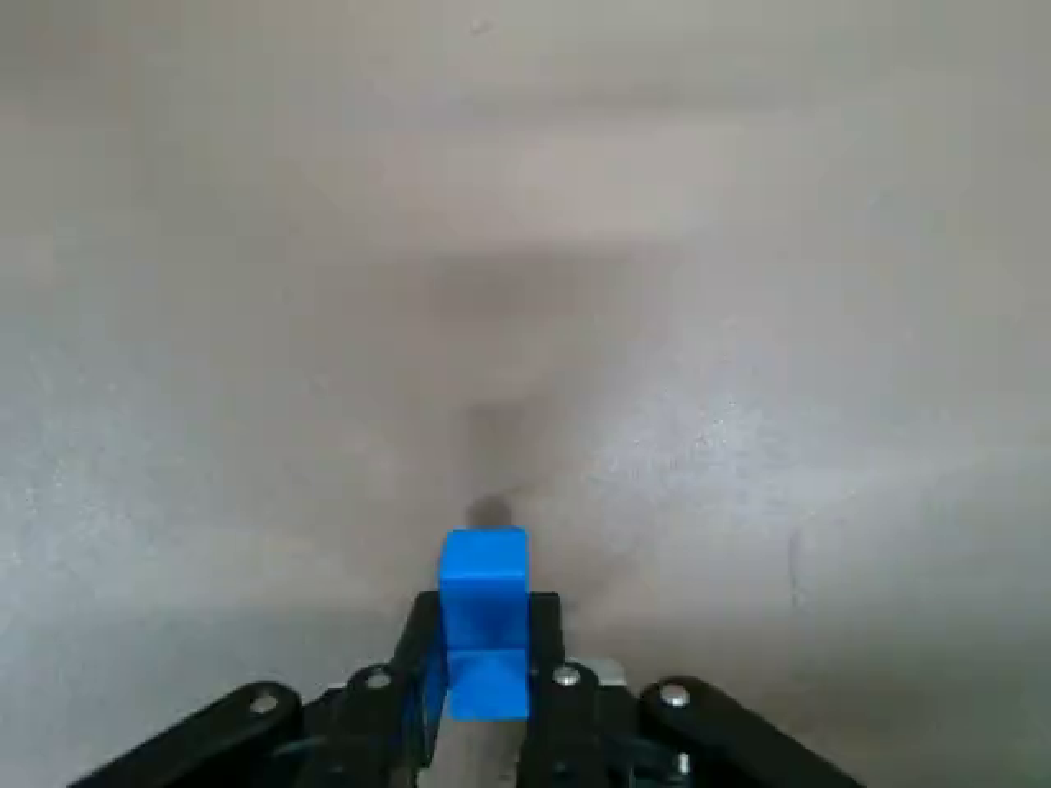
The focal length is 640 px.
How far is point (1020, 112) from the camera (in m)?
0.139
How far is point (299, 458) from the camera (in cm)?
15.1
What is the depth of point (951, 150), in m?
0.140
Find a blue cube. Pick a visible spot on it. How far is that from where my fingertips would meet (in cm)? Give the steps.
Where the fingertips would meet: at (492, 619), depth ~ 15.6 cm
Blue cube: at (485, 575), depth ~ 13.3 cm
Forward = object depth - fingertip depth = 13.3 - 15.6 = -2.3 cm
Right of the fingertips ~ 0.0 cm
Down from the fingertips ~ -1.7 cm
Straight-line distance = sqrt(forward**2 + right**2 + down**2) = sqrt((-2.3)**2 + 0.0**2 + (-1.7)**2) = 2.9 cm
